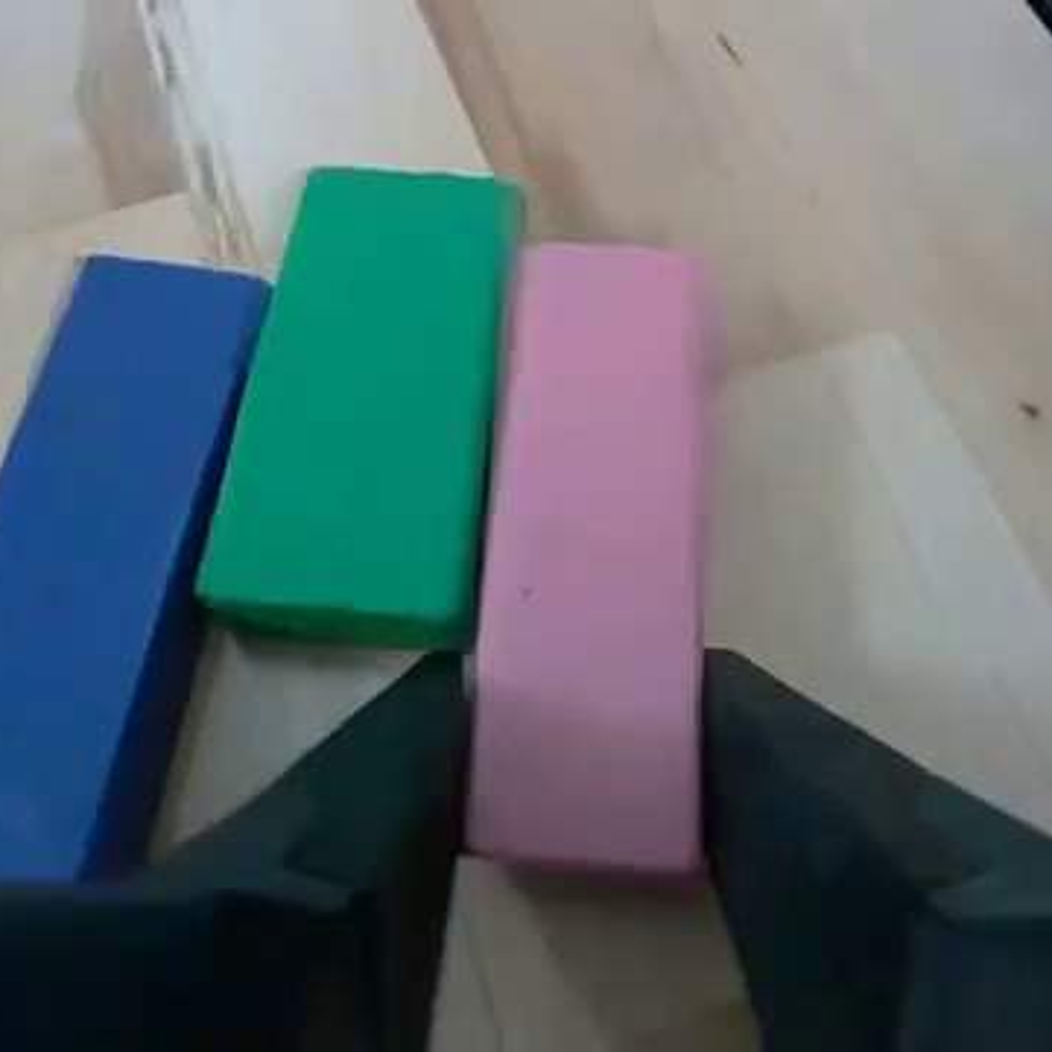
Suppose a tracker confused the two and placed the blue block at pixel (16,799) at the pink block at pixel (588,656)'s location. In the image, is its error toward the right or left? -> right
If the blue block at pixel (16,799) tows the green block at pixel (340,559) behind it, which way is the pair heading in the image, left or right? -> left
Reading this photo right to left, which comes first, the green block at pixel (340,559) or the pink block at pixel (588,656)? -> the pink block
